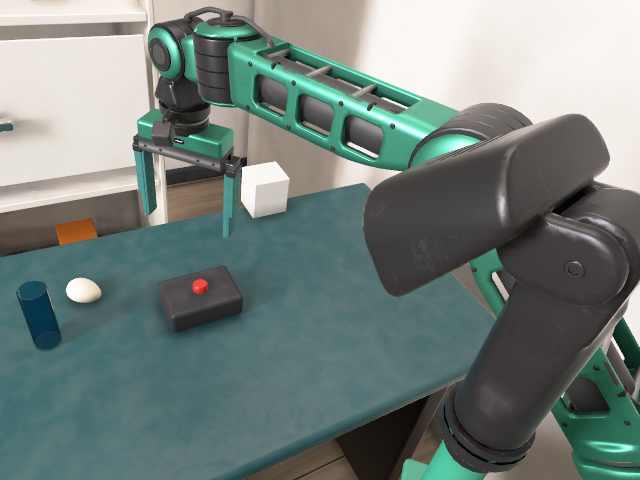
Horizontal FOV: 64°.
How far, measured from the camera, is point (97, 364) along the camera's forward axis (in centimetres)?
88.0

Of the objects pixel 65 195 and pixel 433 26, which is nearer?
pixel 65 195

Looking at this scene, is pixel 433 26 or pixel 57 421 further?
pixel 433 26

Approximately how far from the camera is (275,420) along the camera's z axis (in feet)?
2.777

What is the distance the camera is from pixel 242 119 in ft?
8.182

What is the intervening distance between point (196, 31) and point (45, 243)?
1180 mm

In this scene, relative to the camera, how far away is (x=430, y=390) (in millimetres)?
949

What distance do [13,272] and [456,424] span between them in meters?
0.996

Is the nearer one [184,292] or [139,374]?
[139,374]

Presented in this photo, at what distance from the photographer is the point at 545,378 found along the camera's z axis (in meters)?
0.236

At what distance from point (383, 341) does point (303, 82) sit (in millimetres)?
619

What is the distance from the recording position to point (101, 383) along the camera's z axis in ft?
2.803

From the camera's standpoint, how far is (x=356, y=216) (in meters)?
1.302

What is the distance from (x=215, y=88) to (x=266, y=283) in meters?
0.555

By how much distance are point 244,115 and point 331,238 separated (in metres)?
1.453

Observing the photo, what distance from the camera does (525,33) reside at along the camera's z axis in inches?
41.67

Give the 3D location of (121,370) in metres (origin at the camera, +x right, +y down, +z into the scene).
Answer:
(-0.341, 0.224, 0.878)

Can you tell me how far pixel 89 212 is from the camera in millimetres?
1520

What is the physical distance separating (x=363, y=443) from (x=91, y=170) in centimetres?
101.0

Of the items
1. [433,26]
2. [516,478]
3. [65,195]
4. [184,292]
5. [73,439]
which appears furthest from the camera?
[516,478]

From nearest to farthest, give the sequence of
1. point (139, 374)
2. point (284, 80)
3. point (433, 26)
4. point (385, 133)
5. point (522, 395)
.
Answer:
1. point (522, 395)
2. point (385, 133)
3. point (284, 80)
4. point (139, 374)
5. point (433, 26)

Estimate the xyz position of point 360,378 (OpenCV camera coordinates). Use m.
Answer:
(0.074, 0.253, 0.932)

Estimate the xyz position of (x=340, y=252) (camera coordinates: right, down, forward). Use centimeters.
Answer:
(4.8, 2.9, 118.8)
